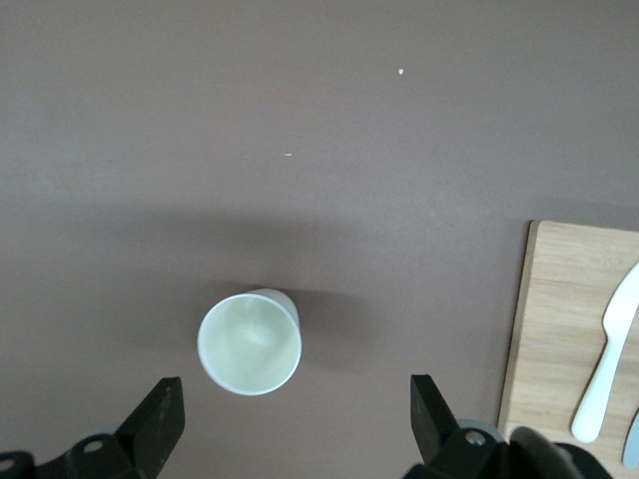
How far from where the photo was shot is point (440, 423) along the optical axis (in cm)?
11.4

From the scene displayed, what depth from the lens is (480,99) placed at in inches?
13.58

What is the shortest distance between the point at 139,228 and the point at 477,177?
31.8 cm

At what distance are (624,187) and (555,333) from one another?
5.76 inches

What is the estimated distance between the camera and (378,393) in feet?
1.190

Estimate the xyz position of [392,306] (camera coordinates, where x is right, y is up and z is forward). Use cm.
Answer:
(6.6, -6.1, 35.8)

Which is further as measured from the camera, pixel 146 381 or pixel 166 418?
pixel 146 381

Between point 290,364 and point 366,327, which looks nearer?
point 290,364

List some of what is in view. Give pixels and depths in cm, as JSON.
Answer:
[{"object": "white utensil", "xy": [606, 361], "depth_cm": 33.5}]

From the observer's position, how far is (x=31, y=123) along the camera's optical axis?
1.190 ft

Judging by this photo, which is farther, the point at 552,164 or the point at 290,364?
the point at 552,164

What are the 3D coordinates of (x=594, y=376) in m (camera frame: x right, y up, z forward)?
(0.240, -0.120, 0.337)

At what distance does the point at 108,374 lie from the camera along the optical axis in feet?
1.222

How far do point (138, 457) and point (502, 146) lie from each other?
13.87 inches

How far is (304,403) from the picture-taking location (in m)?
0.366

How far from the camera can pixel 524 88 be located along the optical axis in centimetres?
34.3

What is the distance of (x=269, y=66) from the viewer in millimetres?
351

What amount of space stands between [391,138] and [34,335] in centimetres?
39.2
